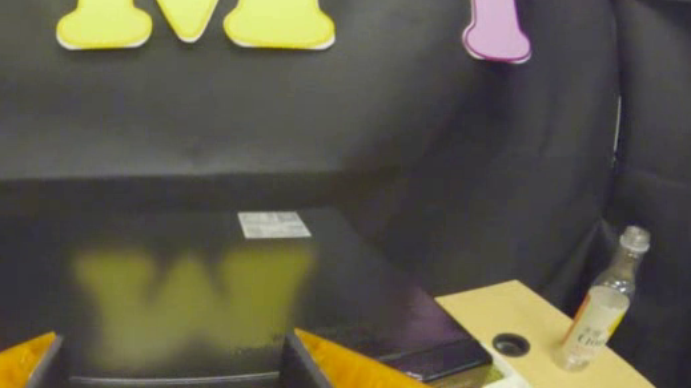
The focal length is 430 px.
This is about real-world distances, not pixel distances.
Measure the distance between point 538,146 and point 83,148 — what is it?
73.7cm

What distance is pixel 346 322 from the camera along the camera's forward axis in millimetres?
203

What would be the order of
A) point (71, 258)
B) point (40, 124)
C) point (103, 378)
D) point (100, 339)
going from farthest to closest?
point (40, 124) → point (71, 258) → point (100, 339) → point (103, 378)

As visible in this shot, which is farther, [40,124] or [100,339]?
[40,124]

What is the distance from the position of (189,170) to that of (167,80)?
125mm

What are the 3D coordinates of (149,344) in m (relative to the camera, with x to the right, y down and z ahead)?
(-0.078, 0.077, 0.160)

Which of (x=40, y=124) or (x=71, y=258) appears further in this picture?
(x=40, y=124)

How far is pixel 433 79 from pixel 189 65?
13.45 inches

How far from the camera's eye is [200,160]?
0.476 metres

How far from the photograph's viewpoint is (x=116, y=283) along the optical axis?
200 millimetres

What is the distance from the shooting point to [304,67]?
1.669 ft

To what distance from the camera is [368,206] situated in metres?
0.600

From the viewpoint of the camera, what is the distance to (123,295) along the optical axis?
0.627 feet

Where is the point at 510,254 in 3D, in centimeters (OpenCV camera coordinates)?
(33.7, 13.2, 78.9)

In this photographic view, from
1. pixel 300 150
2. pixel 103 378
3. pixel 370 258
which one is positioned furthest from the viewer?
pixel 300 150

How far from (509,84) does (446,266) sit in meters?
0.355

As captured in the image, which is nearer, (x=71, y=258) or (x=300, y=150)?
(x=71, y=258)

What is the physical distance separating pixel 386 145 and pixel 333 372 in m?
0.485

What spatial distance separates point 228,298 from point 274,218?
0.407 feet

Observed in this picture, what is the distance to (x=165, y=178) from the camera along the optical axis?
0.459 m

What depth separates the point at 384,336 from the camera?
194 millimetres

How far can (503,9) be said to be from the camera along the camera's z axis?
615 millimetres

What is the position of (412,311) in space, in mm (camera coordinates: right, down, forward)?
(39, 69, 219)
